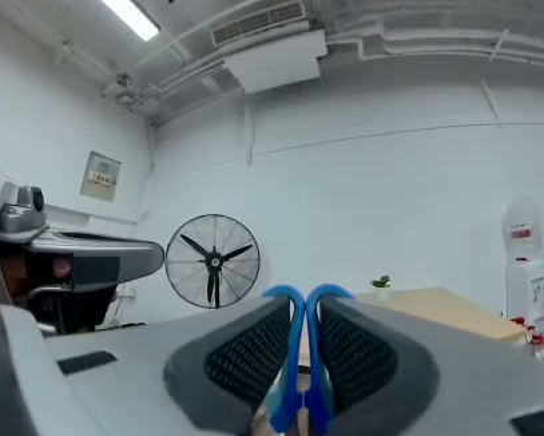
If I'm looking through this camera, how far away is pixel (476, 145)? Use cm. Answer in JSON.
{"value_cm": 111.2}
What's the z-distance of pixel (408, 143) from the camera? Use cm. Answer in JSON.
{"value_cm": 139.0}
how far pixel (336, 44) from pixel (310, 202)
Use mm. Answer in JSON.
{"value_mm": 1646}
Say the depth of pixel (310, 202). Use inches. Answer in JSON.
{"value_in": 66.5}
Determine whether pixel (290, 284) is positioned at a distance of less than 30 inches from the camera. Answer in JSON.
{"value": false}
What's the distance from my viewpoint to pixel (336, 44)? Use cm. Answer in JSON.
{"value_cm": 154.4}
